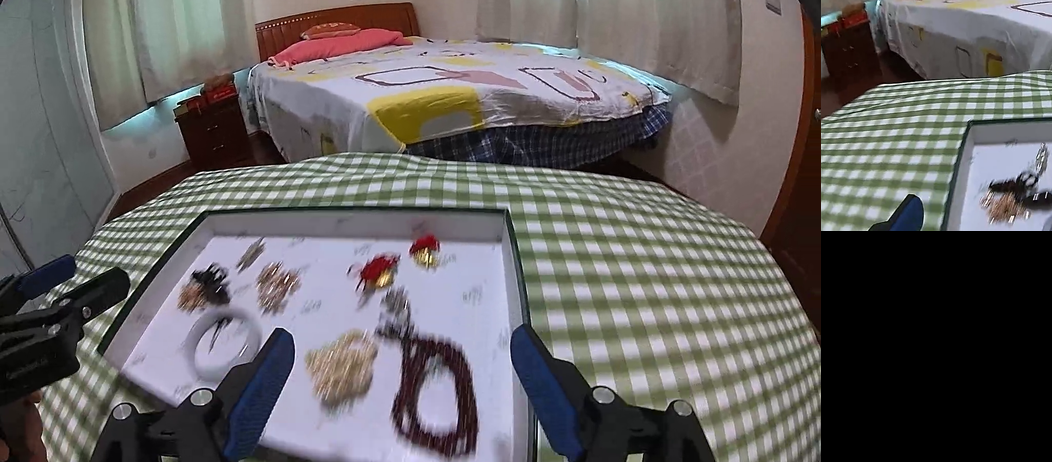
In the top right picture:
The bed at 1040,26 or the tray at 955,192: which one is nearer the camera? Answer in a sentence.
That's the tray.
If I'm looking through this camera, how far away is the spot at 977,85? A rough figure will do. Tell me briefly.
43 cm, roughly.
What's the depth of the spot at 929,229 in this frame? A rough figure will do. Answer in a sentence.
The spot at 929,229 sits about 23 cm away.
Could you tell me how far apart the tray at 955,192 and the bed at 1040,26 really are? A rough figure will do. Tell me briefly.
Approximately 41 cm.
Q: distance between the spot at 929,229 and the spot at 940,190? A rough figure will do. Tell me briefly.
Looks like 5 cm.
